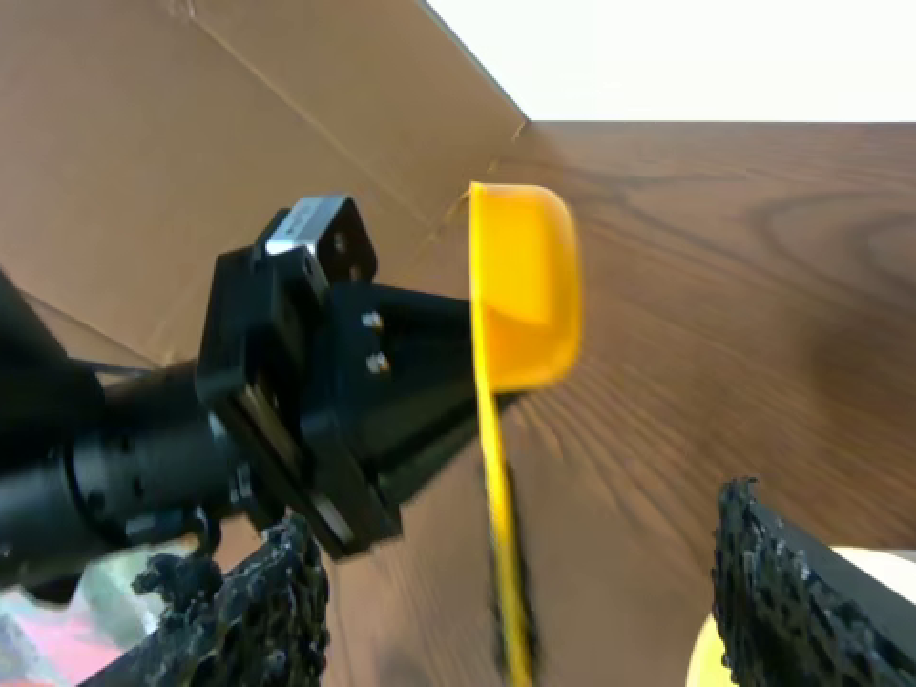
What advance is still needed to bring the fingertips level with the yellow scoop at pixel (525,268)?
The remaining forward travel before the fingers are even with the yellow scoop at pixel (525,268) is 3 inches.
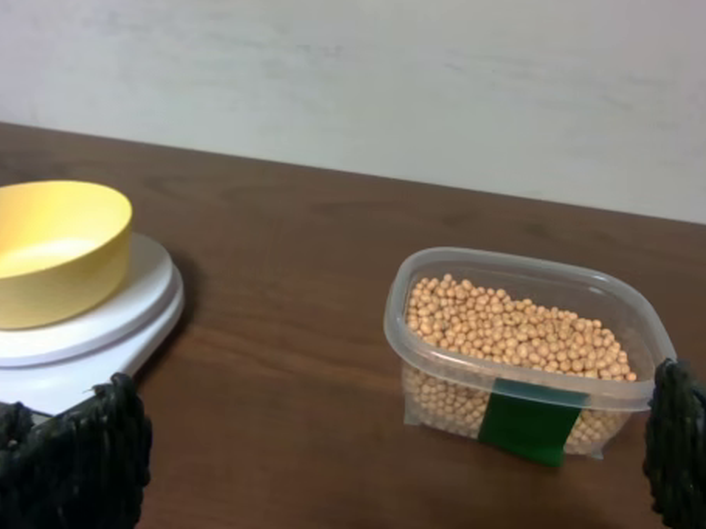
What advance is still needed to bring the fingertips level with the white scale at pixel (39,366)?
The remaining forward travel before the fingers are even with the white scale at pixel (39,366) is 6 inches.
